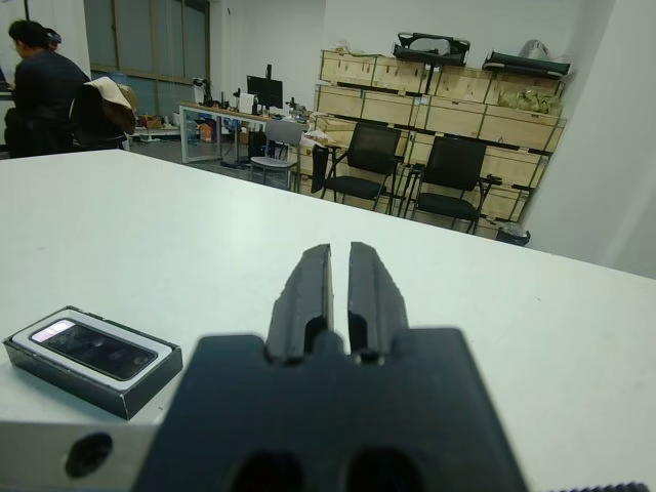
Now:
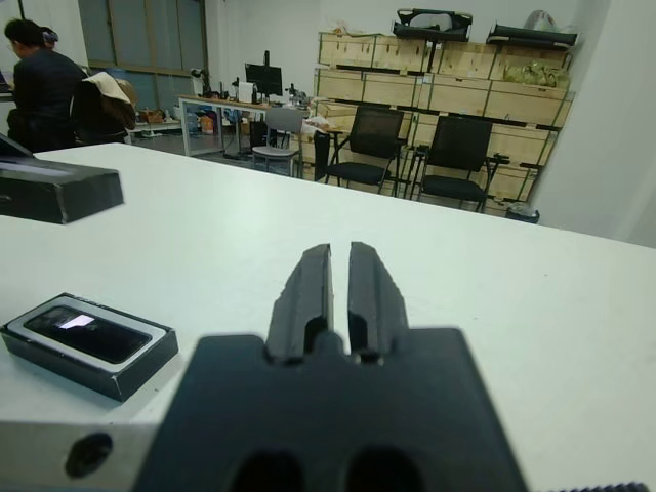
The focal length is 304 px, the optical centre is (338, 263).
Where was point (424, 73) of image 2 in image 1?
[422, 94]
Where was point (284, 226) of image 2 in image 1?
[285, 241]
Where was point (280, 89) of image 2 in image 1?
[280, 102]
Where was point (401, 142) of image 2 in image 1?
[397, 160]
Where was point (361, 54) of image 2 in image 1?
[361, 73]
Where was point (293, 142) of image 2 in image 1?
[291, 154]
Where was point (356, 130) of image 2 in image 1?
[354, 146]
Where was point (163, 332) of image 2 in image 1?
[169, 349]
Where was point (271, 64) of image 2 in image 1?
[272, 77]
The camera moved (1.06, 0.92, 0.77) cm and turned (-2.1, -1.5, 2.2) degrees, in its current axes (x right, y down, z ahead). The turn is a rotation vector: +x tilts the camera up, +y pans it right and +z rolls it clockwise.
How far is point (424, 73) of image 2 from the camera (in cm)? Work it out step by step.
Same point in image 1: (422, 94)
Lens distortion: small
Without the rotation = (422, 94) rotated by (2.1, 1.5, -2.2) degrees = (426, 74)
Parallax in x = 426 − 424 = 2 px, too small to triangulate
Depth ≈ 253.3 cm
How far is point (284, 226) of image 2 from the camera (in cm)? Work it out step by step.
Same point in image 1: (285, 241)
Lens distortion: small
Without the rotation = (285, 241) rotated by (2.1, 1.5, -2.2) degrees = (292, 232)
Parallax in x = 292 − 284 = 8 px, too small to triangulate
Depth ≈ 46.2 cm
